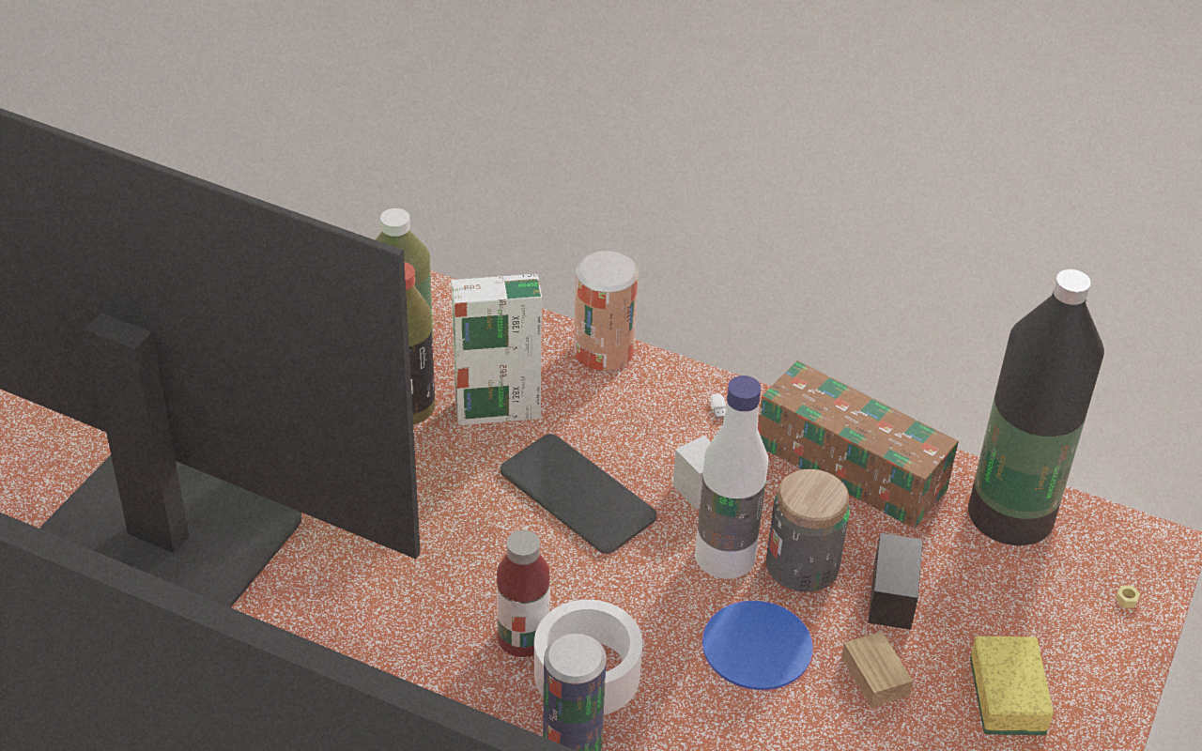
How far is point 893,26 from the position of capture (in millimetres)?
3684

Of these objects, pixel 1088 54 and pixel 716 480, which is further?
pixel 1088 54

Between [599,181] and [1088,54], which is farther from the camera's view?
[1088,54]

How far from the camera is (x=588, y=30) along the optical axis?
364.2 cm

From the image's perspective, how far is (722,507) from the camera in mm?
1759

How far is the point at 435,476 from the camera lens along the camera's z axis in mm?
1915

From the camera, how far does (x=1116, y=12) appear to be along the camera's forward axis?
374.6 centimetres

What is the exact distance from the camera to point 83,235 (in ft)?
5.272

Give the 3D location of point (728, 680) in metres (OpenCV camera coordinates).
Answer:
(0.118, 0.283, 1.735)

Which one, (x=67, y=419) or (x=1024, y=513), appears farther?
(x=67, y=419)

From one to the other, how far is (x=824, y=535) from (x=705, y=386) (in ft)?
1.040

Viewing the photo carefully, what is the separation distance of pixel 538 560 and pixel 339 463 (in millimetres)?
200

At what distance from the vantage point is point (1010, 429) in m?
1.777

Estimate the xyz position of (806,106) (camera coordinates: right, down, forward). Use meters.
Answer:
(0.382, -0.500, 3.478)

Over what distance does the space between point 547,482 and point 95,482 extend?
0.455m

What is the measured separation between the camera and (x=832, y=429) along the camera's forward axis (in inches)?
73.94

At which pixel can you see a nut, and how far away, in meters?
(1129,592), 1.823 meters

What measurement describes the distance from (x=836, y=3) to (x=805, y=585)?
217.3cm

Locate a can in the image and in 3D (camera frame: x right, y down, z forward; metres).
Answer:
[605, 311], at (0.004, -0.068, 1.971)
